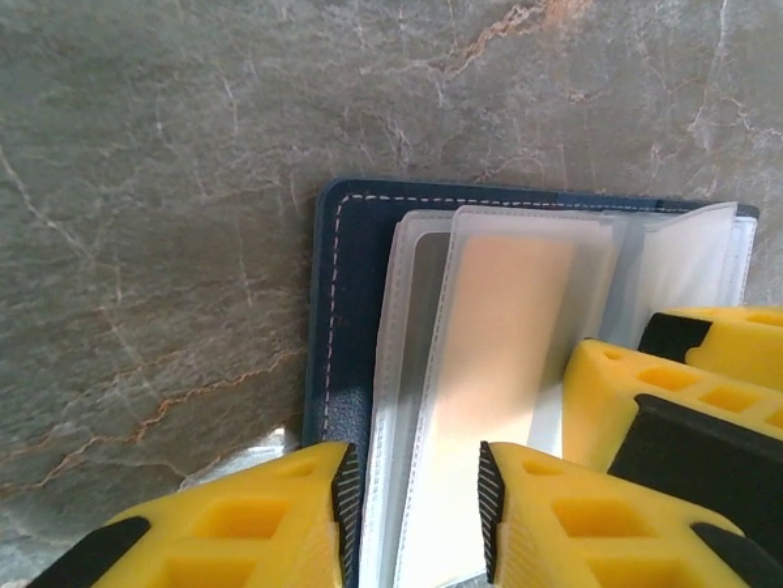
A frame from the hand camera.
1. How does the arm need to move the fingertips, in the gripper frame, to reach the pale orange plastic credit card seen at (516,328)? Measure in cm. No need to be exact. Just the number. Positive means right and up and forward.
(+2, +1, +3)
